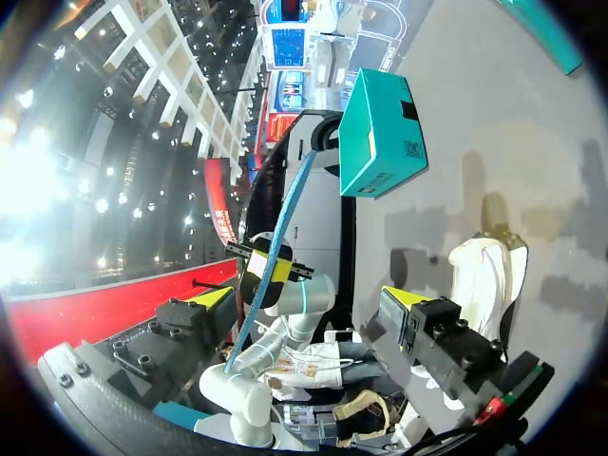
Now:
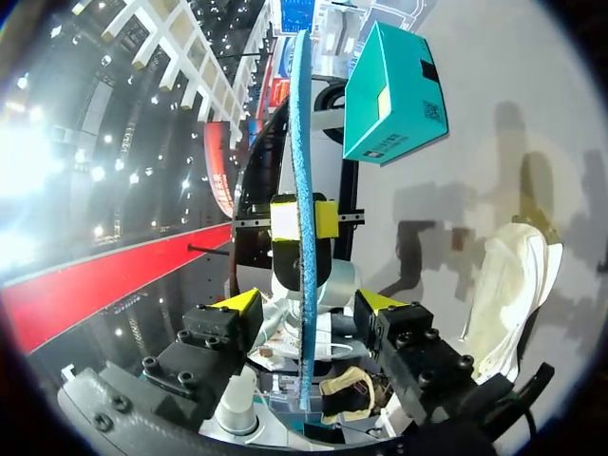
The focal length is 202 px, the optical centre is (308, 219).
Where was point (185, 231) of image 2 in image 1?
[189, 267]
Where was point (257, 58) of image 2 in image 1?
[253, 93]
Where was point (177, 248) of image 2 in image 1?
[181, 284]
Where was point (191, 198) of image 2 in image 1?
[194, 234]
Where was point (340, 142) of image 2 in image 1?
[337, 179]
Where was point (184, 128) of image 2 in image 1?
[185, 165]
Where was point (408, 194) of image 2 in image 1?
[398, 223]
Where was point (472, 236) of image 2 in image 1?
hidden
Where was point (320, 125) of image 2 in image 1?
[319, 164]
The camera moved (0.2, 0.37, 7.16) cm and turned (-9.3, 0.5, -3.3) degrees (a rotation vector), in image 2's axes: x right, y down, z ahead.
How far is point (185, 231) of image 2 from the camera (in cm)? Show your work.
Match in image 1: (189, 267)
Lens distortion: too large to triangulate
Estimated depth ≈ 593.6 cm
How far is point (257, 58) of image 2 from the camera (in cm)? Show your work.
Match in image 1: (253, 93)
Lens distortion: too large to triangulate
Estimated depth ≈ 608.8 cm
